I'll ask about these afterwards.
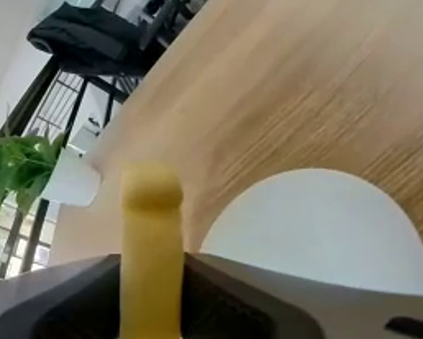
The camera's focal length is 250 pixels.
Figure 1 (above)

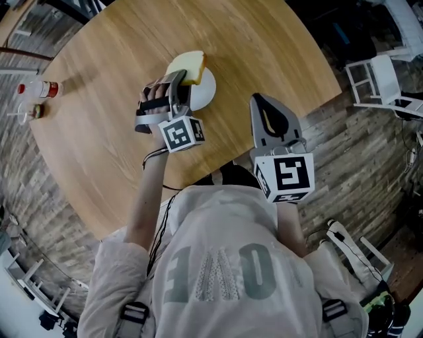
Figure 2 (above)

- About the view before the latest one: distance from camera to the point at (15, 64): 438 centimetres.
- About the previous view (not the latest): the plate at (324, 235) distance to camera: 15 centimetres.
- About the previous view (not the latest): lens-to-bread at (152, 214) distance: 8 centimetres.
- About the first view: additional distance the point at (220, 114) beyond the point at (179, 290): 19 centimetres.
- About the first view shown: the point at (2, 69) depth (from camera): 428 centimetres.
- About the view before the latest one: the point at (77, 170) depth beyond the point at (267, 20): 13 centimetres.
